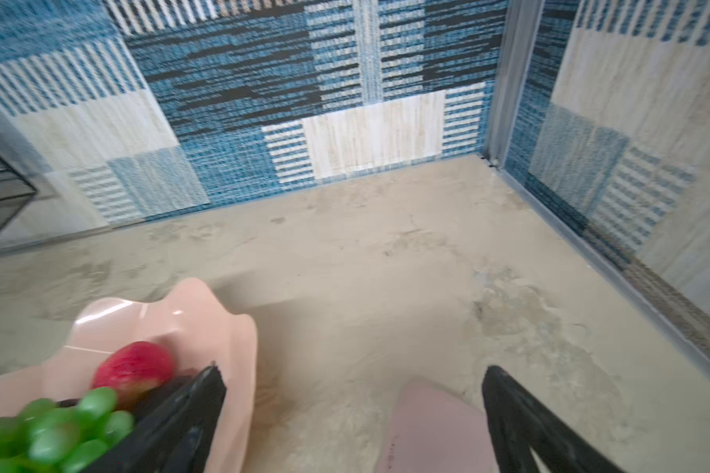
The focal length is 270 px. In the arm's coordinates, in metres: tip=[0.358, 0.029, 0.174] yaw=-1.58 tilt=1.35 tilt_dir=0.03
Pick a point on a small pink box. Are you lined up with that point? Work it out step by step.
Small pink box: at (433, 425)
Where the gripper would land if lowered vertically: below the picture
Offset right in the picture ≈ 0.042 m
Offset up in the picture ≈ 0.023 m
Picture right, in the arm's axes = (cos(yaw), sin(yaw)) = (cos(-1.58), sin(-1.58)) = (-0.009, -1.000)
Picture up, in the arm's axes = (-sin(yaw), cos(yaw)) = (1.000, -0.009)
Move = offset right × picture right + offset up × picture up = 0.042 × (-0.009, -1.000) + 0.023 × (1.000, -0.009) = (0.023, -0.042) m
Goal = tip + move = (0.358, 0.029) + (0.023, -0.042) = (0.381, -0.013) m
Distance to move = √(0.023² + (-0.042)²) = 0.048 m
Lined up (within 0.02 m)? 0.048 ≥ 0.02, so no
